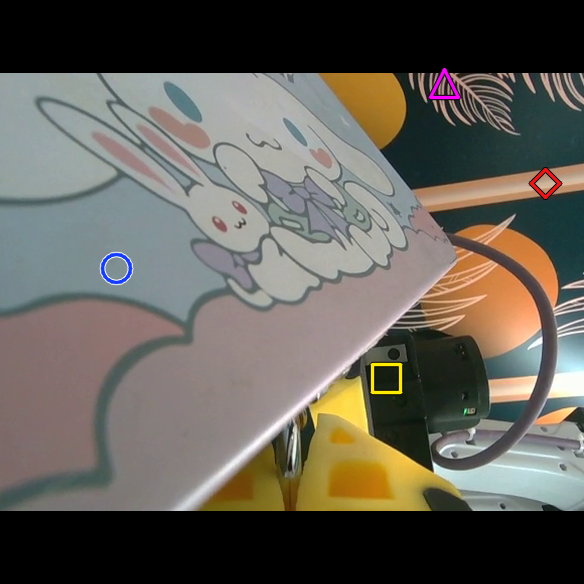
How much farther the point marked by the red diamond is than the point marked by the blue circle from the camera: 60 centimeters.
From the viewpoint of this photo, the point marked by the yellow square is 20 centimeters away.
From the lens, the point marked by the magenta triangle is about 67 centimeters away.
